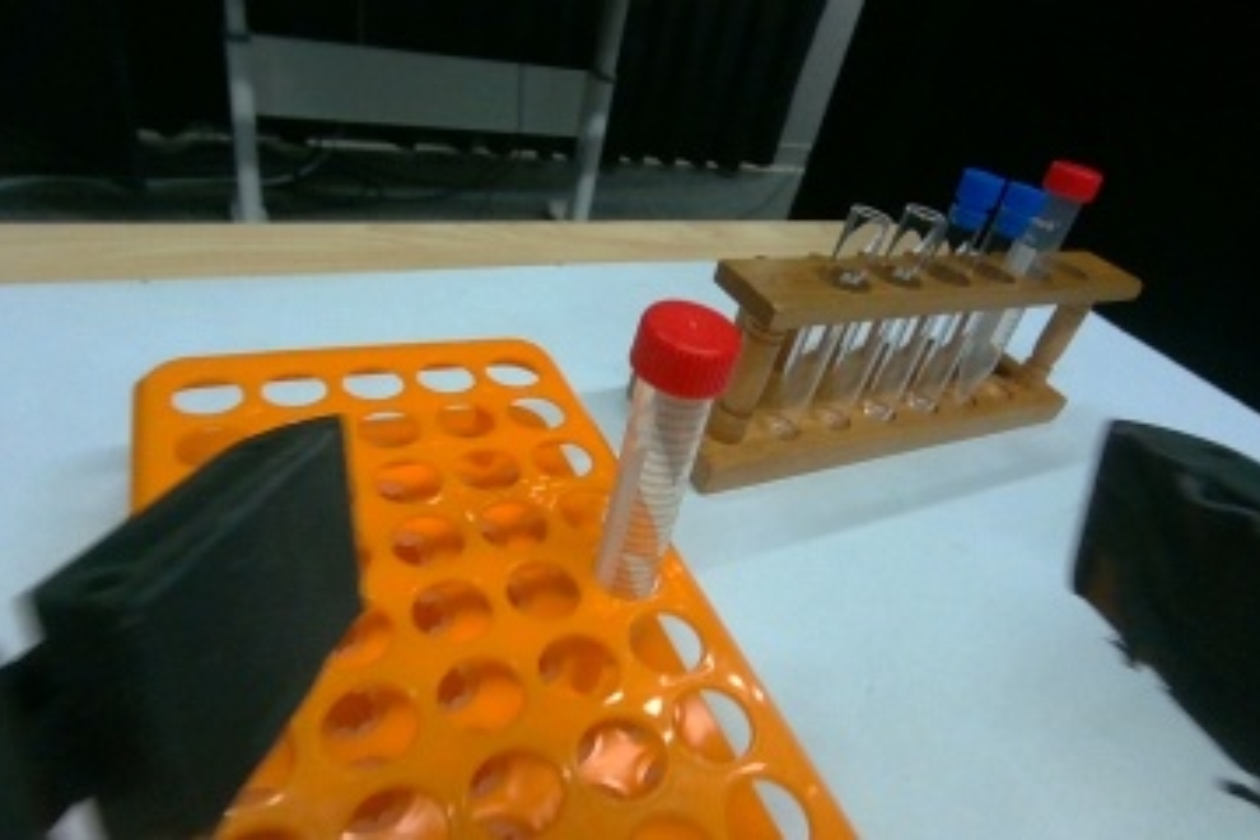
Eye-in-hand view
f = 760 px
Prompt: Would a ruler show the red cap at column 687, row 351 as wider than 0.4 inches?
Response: Yes.

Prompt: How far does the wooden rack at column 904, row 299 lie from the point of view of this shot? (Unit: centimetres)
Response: 28.7 centimetres.

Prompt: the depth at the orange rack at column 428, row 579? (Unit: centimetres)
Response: 17.9 centimetres.

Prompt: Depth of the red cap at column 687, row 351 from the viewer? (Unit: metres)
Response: 0.148 metres.

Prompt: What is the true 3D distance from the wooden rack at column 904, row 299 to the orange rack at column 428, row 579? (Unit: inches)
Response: 8.0 inches.

